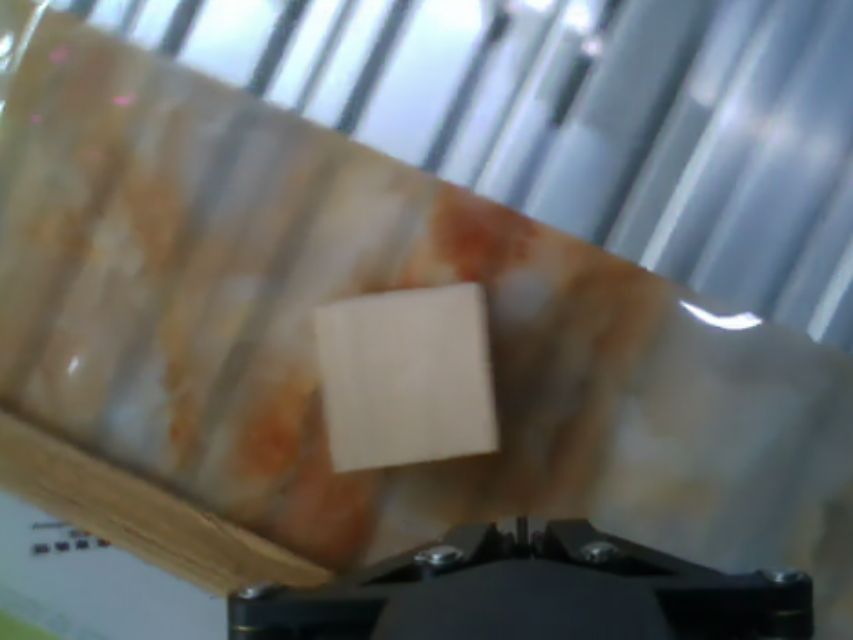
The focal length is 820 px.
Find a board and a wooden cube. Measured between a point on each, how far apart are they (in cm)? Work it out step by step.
Board: pixel (112, 504), depth ≈ 34.2 cm
Wooden cube: pixel (409, 378), depth ≈ 29.3 cm
Offset across the image ≈ 14.2 cm
Depth offset = 34.2 − 29.3 = 4.9 cm
Distance = √(offset across the image² + depth offset²) = √(14.2² + 4.9²) = 15.0 cm
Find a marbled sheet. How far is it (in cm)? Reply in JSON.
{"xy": [731, 438], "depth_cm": 35.9}
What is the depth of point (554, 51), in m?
0.35
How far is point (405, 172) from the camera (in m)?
0.35
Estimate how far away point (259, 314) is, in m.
0.35
